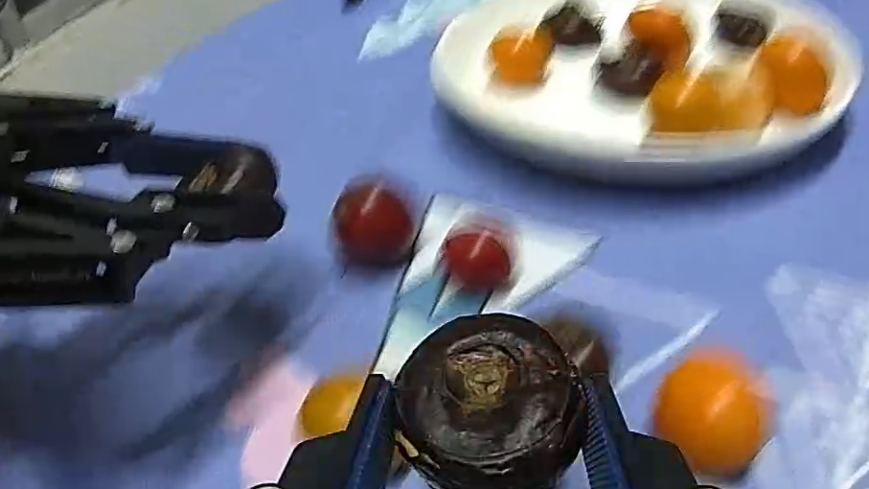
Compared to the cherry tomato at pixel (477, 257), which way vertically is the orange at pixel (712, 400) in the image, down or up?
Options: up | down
down
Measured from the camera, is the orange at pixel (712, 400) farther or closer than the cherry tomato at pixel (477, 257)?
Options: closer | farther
closer
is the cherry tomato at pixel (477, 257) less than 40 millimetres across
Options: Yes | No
Yes
